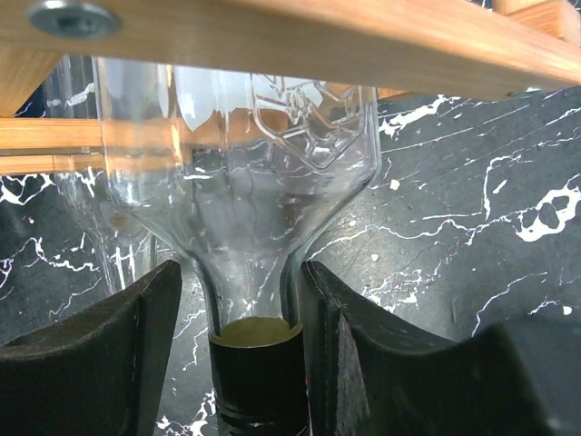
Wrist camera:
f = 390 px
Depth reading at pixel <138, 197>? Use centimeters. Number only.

10.5

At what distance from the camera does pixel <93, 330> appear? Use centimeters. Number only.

7.5

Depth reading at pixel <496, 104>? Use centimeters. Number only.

25.3

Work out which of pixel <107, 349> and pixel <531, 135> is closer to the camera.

pixel <107, 349>

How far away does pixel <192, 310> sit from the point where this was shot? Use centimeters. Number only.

27.2

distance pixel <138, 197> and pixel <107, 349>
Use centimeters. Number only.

4.6

